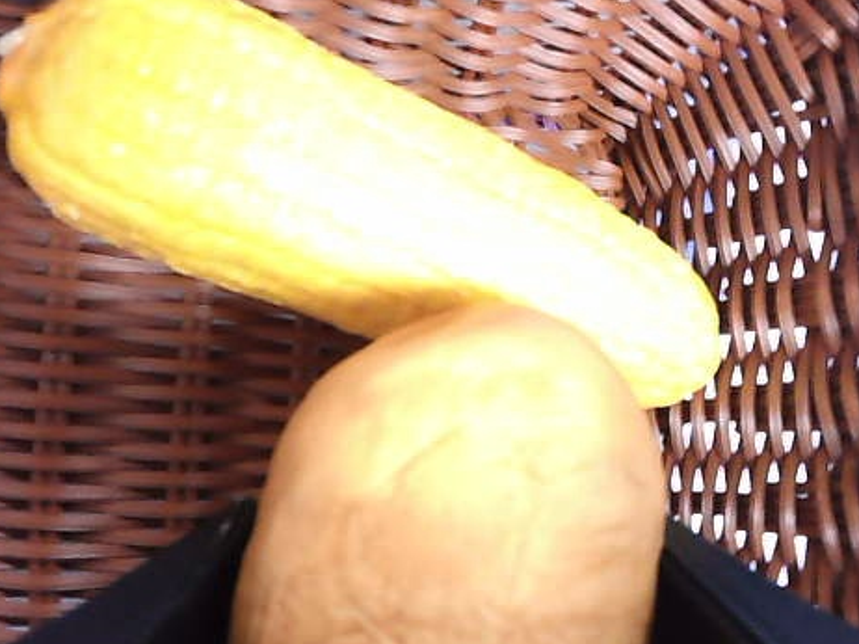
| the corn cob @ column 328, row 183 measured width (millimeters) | 40 |
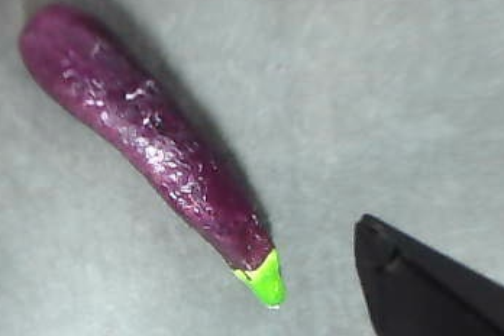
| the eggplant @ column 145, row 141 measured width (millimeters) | 30 |
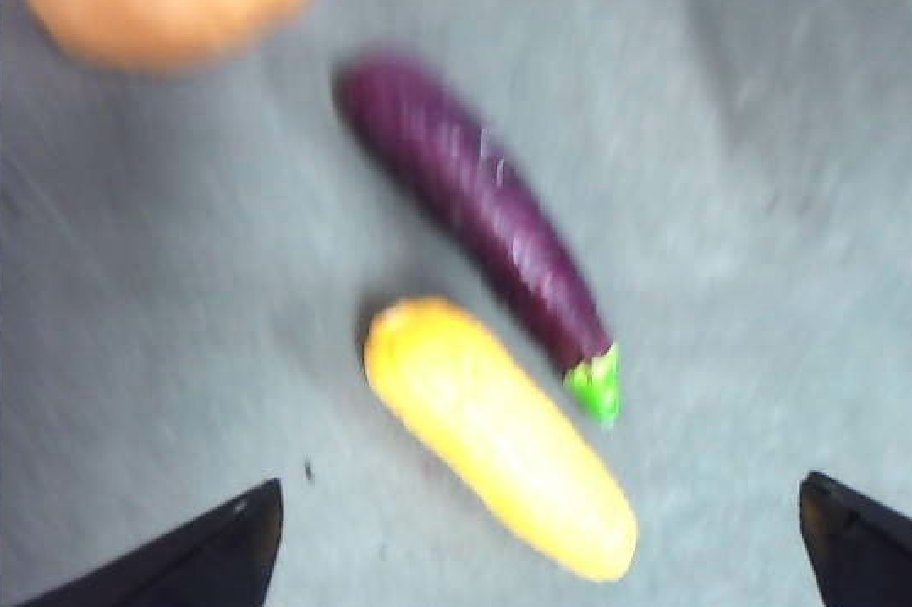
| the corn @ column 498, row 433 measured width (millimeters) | 42 |
